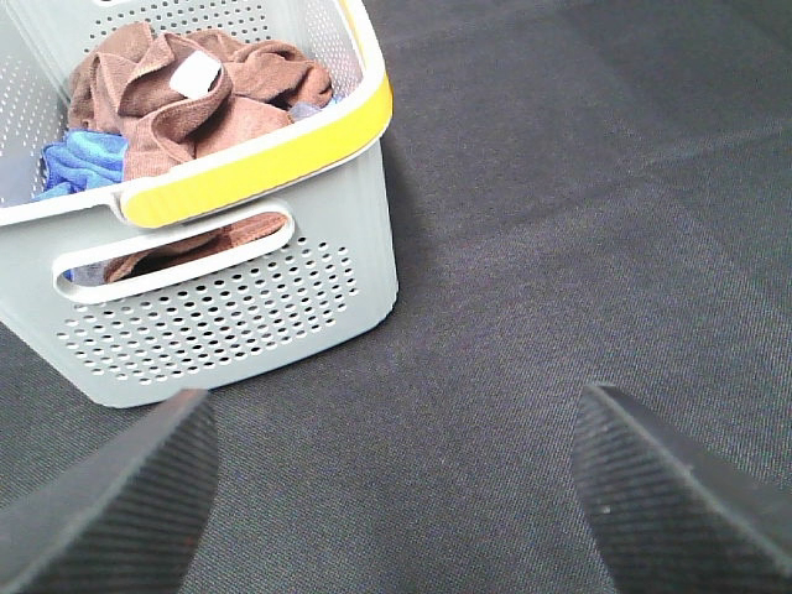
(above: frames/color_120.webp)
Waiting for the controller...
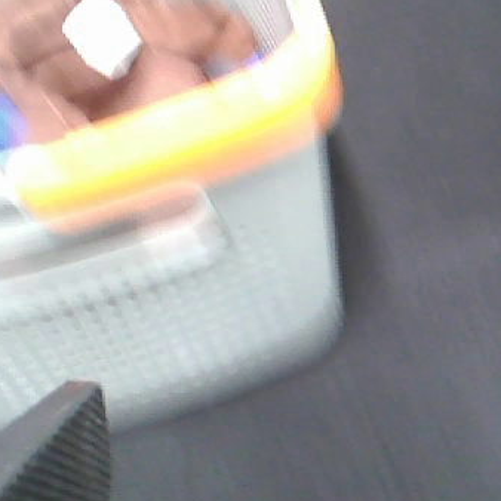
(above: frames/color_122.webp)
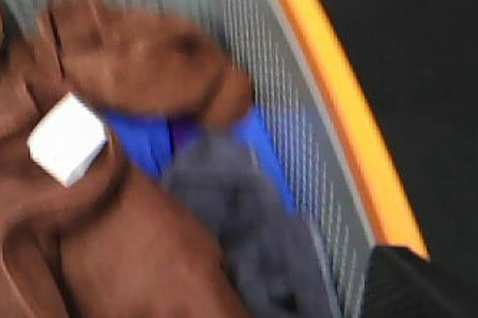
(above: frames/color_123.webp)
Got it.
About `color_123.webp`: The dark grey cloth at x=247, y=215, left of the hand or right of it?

The answer is right.

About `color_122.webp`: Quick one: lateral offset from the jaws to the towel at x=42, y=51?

17.3 cm to the left to line up with the towel at x=42, y=51.

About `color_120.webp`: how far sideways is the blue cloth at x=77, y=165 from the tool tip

Should be 23.8 cm to the left.

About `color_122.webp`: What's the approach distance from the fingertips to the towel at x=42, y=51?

Approx. 38.5 cm.

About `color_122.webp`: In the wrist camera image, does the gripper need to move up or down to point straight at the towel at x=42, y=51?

Up from the camera's view.

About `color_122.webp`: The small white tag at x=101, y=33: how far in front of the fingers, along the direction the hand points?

Around 37.0 cm to go.

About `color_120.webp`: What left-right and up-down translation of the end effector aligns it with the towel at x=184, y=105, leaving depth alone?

Move 14.3 cm to the left and 2.7 cm up to align with the towel at x=184, y=105.

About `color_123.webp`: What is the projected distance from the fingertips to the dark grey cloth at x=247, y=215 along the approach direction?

22.6 cm from the fingertips.

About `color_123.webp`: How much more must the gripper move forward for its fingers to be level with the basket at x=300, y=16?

17.4 cm forward.

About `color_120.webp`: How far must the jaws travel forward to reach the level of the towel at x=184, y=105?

It's 35.0 cm.

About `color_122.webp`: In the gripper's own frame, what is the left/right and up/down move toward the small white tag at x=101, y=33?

Go 13.0 cm to the left and 3.0 cm up.

